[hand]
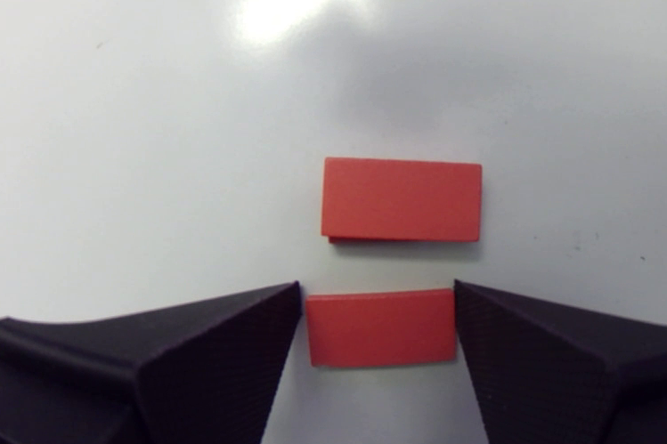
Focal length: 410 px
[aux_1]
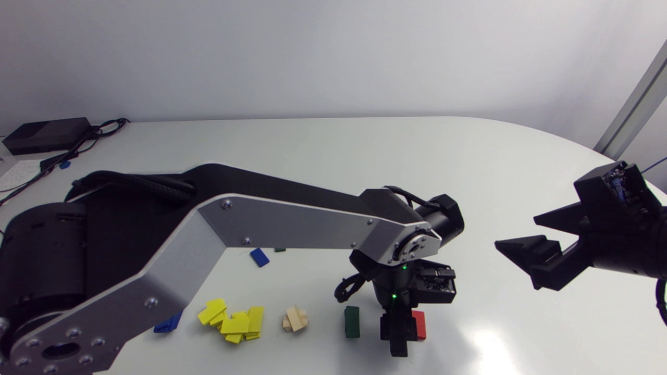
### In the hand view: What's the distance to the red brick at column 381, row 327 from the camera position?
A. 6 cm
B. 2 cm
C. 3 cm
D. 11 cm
D. 11 cm

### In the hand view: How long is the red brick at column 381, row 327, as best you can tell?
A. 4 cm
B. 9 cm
A. 4 cm

